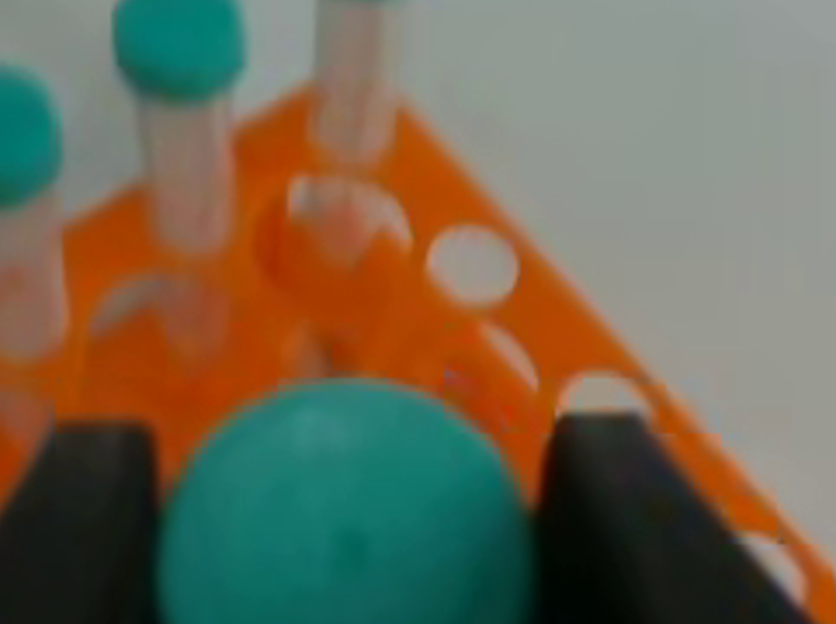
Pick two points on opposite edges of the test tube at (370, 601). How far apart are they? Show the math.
Actual span: about 2.0 cm
Endpoints: (157, 601), (532, 601)
Apparent span = 532 - 157 = 375 px
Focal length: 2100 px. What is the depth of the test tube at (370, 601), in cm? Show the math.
Depth = focal length * actual span / apparent span = 2100 * 2.0 / 375 = 11.2 cm
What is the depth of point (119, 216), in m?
0.374
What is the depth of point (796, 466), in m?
0.418
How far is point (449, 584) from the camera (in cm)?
11.1
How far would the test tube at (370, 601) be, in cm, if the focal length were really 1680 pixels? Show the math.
Depth = focal length * actual span / apparent span = 1680 * 2.0 / 375 = 9.0 cm
